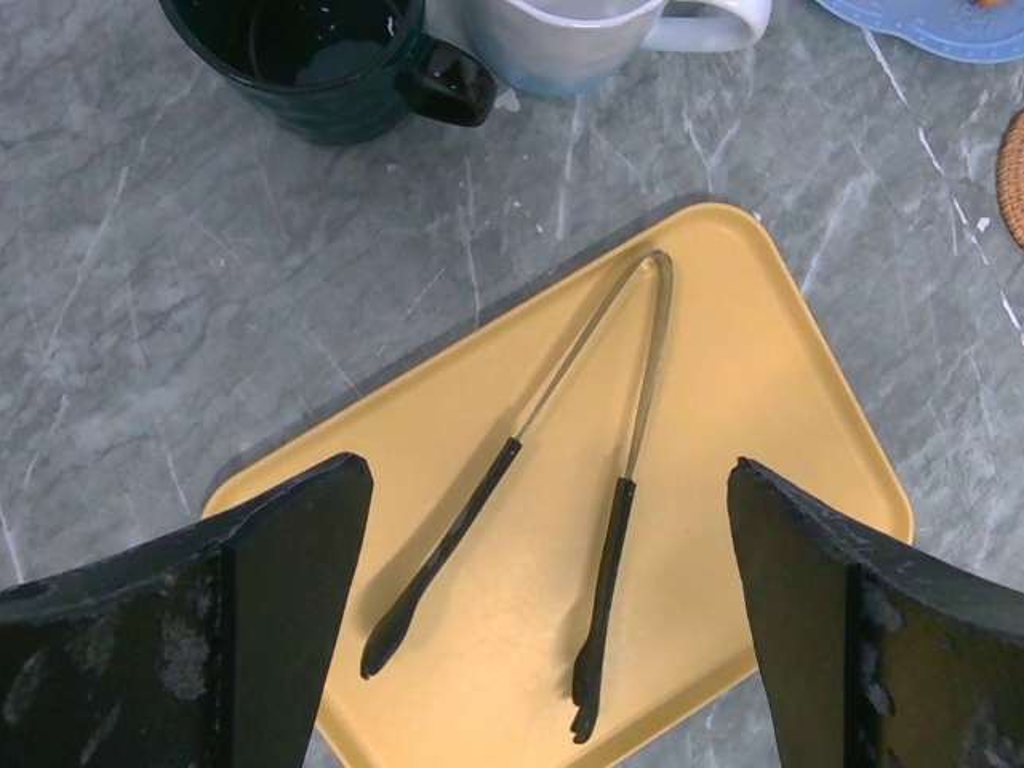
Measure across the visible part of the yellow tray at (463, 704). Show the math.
Physical size: about 22.4 cm
Edge pixels: (461, 342), (684, 717)
Size in the image = sqrt((684 - 461)^2 + (717 - 342)^2) = 436 px
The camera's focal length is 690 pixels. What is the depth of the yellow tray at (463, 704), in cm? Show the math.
Depth = focal length * physical size / size in the image = 690 * 22.4 / 436 = 35.4 cm
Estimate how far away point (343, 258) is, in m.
0.323
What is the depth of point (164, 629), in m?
0.076
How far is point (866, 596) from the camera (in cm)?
8.0
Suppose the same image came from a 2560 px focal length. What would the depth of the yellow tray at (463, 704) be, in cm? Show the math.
Depth = focal length * physical size / size in the image = 2560 * 22.4 / 436 = 131.5 cm
